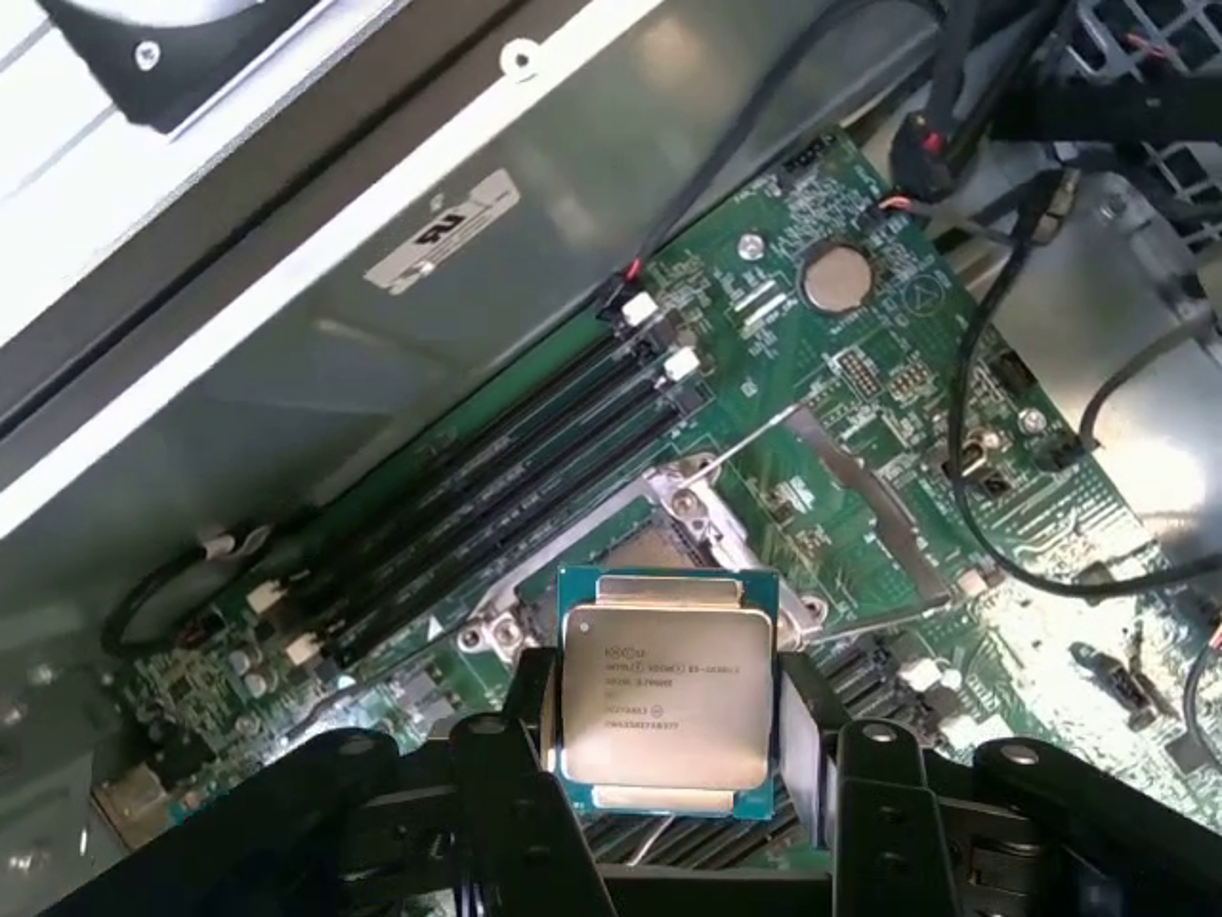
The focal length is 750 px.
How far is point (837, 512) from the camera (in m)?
0.238
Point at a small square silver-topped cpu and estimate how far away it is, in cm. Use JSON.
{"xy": [669, 660], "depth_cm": 13.7}
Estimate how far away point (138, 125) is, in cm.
26.9
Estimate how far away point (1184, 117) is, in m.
0.190
